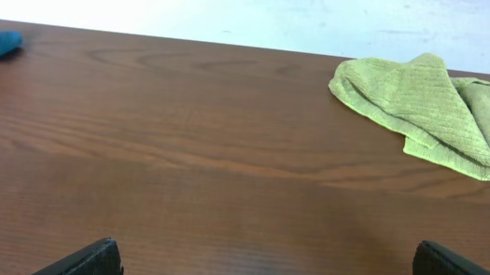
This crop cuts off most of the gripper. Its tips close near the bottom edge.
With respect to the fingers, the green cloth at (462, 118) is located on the right.
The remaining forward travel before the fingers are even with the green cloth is 27.9 cm.
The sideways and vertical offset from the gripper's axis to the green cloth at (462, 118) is 24.0 cm right and 4.2 cm down.
